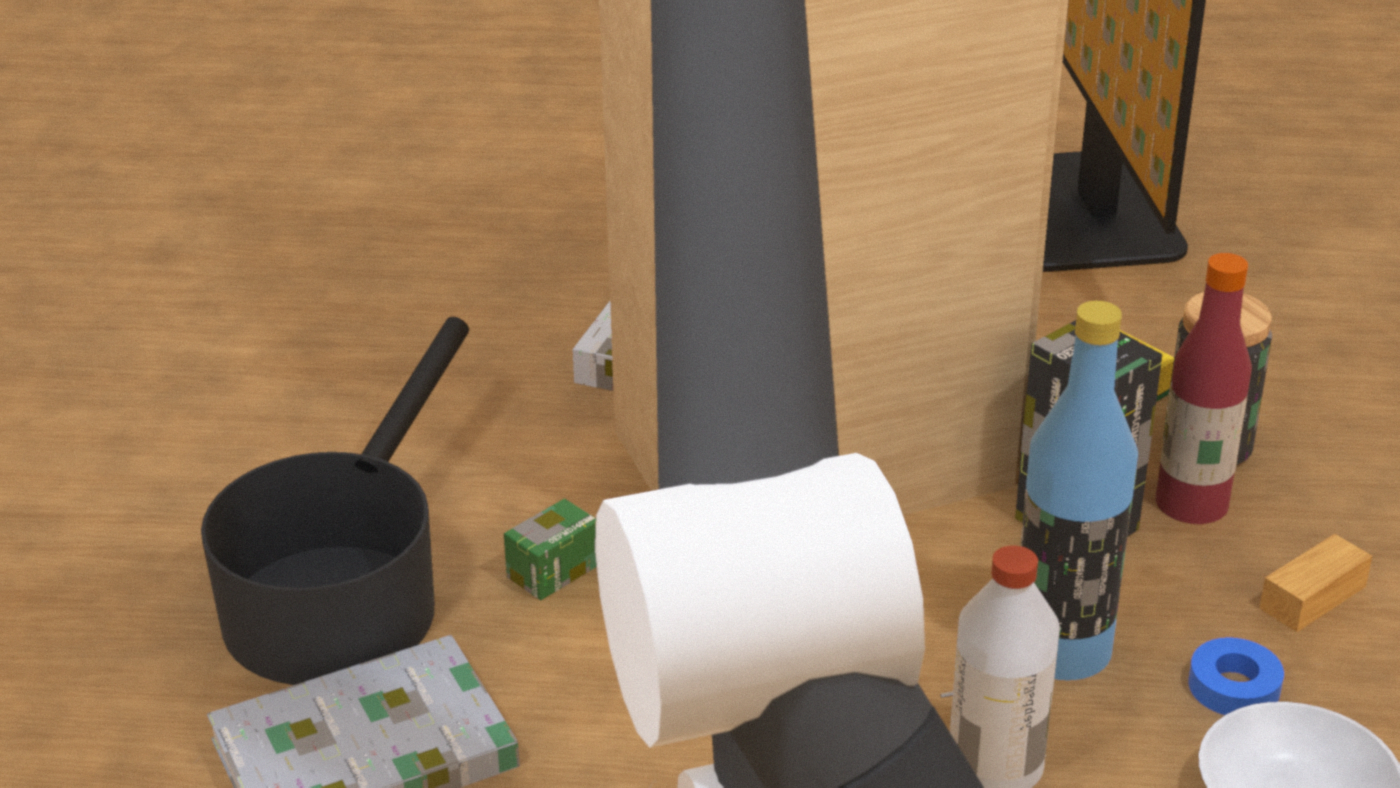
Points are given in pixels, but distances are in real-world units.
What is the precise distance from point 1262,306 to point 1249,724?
39.9 cm

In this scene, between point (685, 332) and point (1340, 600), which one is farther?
point (1340, 600)

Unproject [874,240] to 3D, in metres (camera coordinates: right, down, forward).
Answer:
(0.130, -0.115, 1.629)

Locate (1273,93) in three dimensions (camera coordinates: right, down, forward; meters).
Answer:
(0.635, -0.333, 2.414)

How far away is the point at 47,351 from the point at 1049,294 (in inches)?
36.88

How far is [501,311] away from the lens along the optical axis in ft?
6.744

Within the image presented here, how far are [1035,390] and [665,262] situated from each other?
2.790 feet

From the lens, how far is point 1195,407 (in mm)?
1719

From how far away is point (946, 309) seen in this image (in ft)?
5.549

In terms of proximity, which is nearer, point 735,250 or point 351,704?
point 735,250

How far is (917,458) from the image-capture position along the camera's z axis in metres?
1.765

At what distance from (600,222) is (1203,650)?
82.5 cm

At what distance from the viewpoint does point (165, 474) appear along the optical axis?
1.848 m

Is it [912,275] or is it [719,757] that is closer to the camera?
[719,757]

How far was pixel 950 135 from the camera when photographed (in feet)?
5.258

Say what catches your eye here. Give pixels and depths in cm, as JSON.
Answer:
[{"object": "bottle", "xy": [1083, 498], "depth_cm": 153.0}]

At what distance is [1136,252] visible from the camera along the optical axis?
2.116 meters

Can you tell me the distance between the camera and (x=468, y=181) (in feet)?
7.427
